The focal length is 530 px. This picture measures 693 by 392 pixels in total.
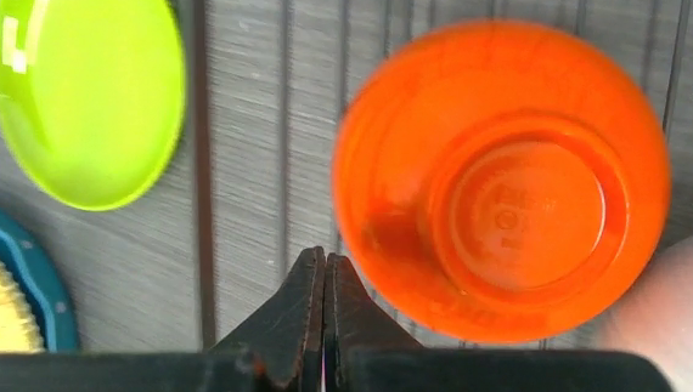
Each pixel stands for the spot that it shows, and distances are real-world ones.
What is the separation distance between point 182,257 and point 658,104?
0.245 m

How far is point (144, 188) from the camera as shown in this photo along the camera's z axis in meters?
0.280

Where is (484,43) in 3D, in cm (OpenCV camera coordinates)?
(3.9, -4.3, 15.0)

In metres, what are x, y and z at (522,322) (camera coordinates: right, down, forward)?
(0.051, 0.037, 0.153)

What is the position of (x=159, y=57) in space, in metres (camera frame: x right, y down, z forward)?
(-0.099, -0.073, 0.276)

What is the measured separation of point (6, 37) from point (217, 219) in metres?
0.171

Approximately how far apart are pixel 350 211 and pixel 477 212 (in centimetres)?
3.9

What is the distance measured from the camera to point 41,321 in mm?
329

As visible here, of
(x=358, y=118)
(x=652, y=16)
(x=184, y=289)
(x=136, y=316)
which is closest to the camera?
(x=358, y=118)

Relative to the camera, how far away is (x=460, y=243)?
14.8cm

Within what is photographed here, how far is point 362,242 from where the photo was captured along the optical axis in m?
0.162

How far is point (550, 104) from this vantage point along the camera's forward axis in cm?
13.7

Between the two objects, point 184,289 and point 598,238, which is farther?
point 184,289

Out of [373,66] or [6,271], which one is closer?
[373,66]

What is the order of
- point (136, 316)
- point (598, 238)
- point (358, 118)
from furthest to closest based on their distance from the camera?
point (136, 316)
point (358, 118)
point (598, 238)

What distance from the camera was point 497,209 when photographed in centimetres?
14.3

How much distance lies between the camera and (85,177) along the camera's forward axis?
30.7 centimetres

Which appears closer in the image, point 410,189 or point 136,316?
point 410,189

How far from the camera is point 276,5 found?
0.251 meters

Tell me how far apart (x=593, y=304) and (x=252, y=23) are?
196 millimetres

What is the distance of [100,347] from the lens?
34.4 cm

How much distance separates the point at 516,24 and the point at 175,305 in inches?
9.71

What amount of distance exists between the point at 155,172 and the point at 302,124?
0.085 metres
